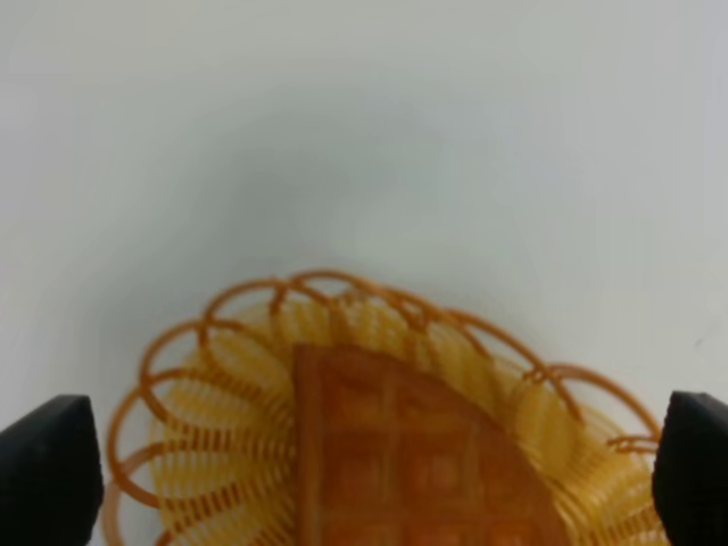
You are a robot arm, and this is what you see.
- Estimate, in the real 3D scene, the distance from pixel (x=348, y=208) to pixel (x=671, y=124). (in inches) Answer in a sentence.
- My estimate is 5.1 inches.
- Which is nearer to us in this shot, pixel (x=284, y=397) or pixel (x=596, y=52)? Answer in a sentence.
- That's pixel (x=284, y=397).
- Give the 3D distance separating pixel (x=443, y=265) and pixel (x=284, y=397). (in inches) Tell me briefly.
- 3.1 inches or so.
- what depth is pixel (x=563, y=75) at
(in inches) Tell me briefly.
- Close to 11.0 inches.
- How far off is pixel (x=563, y=75) from pixel (x=722, y=258)? (in inches) Answer in a sentence.
- My estimate is 3.7 inches.
- how far away is pixel (x=722, y=258) from the camera in this shot
(in inches) Tell me briefly.
- About 9.8 inches.
